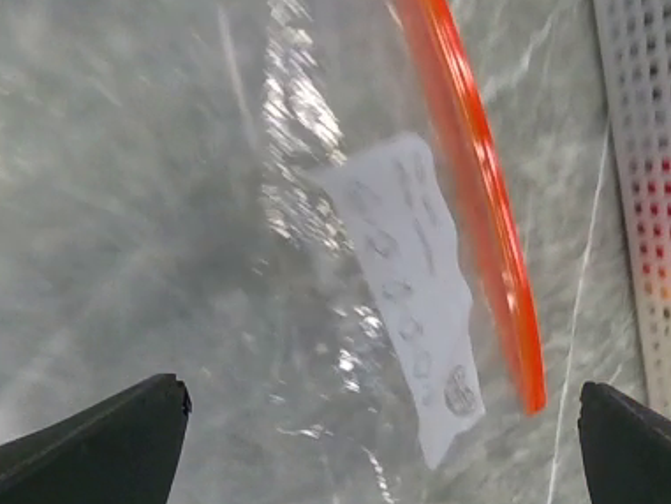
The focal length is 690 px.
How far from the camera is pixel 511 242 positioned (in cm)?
31.7

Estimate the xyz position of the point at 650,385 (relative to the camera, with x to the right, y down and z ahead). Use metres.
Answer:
(0.172, 0.072, 0.356)

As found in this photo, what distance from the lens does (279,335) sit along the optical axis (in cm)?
28.2

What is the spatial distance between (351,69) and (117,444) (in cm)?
20.8

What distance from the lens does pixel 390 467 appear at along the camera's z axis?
0.305 metres

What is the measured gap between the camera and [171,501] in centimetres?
26.7

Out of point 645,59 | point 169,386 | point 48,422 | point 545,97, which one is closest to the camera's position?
point 169,386

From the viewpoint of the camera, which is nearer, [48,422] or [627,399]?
[627,399]

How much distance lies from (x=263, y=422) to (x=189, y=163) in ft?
0.347

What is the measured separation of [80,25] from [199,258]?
89mm

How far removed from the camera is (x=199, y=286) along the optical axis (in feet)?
0.883

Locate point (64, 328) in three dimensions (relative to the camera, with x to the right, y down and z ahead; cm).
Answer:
(-9.5, 2.7, 25.1)

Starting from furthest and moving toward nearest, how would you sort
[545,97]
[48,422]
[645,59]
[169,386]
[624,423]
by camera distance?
[545,97]
[645,59]
[48,422]
[169,386]
[624,423]

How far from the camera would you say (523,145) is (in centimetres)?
32.7

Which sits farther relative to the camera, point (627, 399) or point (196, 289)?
point (196, 289)

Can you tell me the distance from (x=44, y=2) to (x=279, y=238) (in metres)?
0.112

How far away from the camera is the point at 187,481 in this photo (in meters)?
0.269

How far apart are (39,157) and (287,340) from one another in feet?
0.365

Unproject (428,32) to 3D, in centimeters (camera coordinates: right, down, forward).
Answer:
(4.1, -9.5, 30.4)

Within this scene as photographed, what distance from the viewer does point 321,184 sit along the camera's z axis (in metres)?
0.287

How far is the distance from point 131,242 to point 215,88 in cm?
6.5

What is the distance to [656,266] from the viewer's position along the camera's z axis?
1.064 ft

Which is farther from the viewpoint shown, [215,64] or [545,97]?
[545,97]
